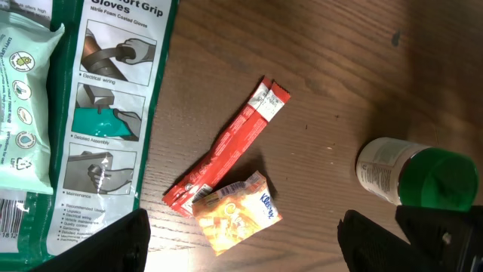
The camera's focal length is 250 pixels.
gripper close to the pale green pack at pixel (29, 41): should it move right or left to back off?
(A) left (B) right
(B)
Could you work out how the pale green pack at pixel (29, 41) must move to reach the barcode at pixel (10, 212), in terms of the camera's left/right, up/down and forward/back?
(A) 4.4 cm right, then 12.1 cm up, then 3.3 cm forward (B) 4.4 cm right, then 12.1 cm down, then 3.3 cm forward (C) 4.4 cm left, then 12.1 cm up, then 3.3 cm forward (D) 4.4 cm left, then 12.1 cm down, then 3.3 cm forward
(D)
